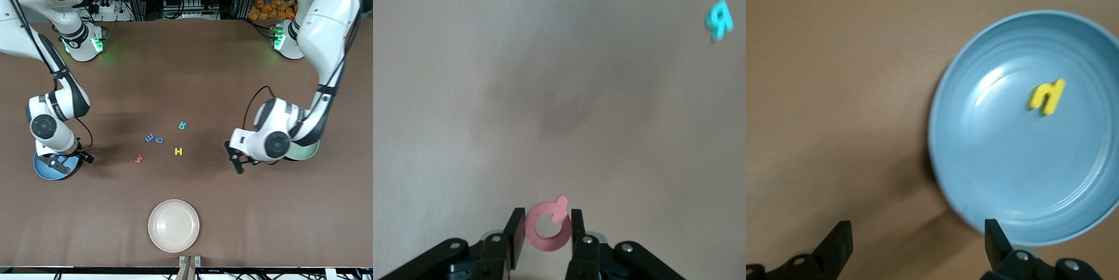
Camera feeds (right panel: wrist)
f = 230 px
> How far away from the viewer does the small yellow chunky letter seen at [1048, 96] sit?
20 cm
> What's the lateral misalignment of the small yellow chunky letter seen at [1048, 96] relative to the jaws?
right by 11 cm
